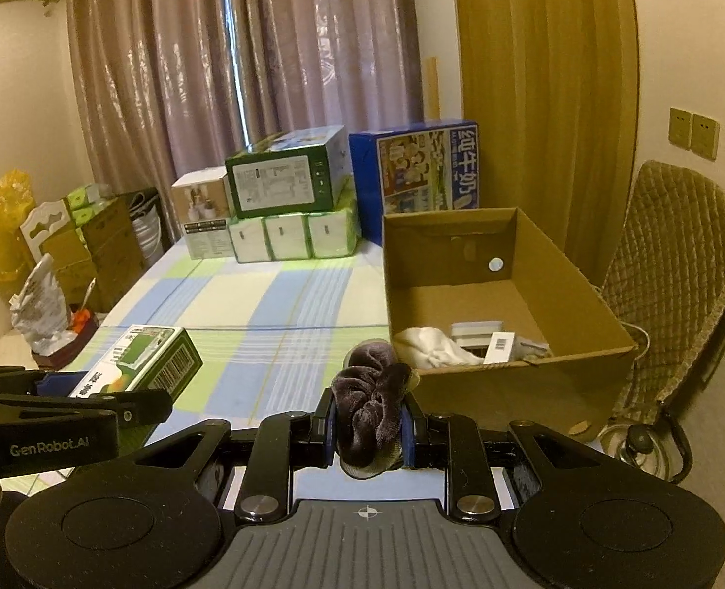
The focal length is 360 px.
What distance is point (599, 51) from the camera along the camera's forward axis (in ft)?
2.07

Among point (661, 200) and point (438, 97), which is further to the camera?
point (438, 97)

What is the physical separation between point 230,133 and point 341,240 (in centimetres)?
121.6

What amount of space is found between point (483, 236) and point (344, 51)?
1.29 m

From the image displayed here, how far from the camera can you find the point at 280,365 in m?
0.49

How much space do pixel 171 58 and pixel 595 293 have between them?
1.91 m

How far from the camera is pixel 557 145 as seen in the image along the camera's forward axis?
0.79 m

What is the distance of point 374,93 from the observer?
1.48 metres

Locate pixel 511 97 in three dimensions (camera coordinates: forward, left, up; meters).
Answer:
(0.734, -0.349, 0.467)

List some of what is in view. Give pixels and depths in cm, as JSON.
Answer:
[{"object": "bunched dark purple velvety cloth", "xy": [371, 413], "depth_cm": 12.1}, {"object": "pale flat box", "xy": [477, 332], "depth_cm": 41.6}, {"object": "crumpled white cloth", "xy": [435, 346], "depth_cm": 39.5}, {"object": "open brown cardboard box", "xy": [511, 388], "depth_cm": 26.9}, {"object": "small white barcoded pack", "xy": [499, 346], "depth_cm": 38.3}, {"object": "quilted tan chair", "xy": [674, 275], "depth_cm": 59.3}]

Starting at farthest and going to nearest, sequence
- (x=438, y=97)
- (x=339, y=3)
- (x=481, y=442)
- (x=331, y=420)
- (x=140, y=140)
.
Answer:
(x=140, y=140), (x=339, y=3), (x=438, y=97), (x=331, y=420), (x=481, y=442)

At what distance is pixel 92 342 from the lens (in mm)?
572

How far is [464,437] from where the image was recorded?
0.08m

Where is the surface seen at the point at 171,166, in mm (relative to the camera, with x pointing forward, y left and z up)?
(1616, 964, 654)

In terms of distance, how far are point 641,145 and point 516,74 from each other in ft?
1.32

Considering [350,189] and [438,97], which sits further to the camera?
[438,97]

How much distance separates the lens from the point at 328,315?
57.0 centimetres

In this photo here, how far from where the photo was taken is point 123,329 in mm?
595
